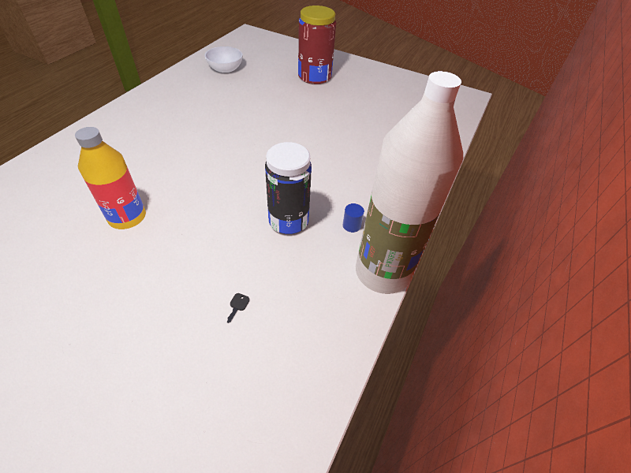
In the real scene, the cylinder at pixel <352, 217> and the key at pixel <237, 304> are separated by 8.9 in, point to point.
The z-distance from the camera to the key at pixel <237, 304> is 21.2 in.
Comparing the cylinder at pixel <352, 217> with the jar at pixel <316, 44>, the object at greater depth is the jar.
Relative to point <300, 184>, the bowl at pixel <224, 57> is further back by 17.5 in.
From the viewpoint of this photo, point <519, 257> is 20.2 in away.
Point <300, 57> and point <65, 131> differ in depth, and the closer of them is point <65, 131>.
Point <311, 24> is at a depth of 33.3 in.
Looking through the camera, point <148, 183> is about 27.3 in away.
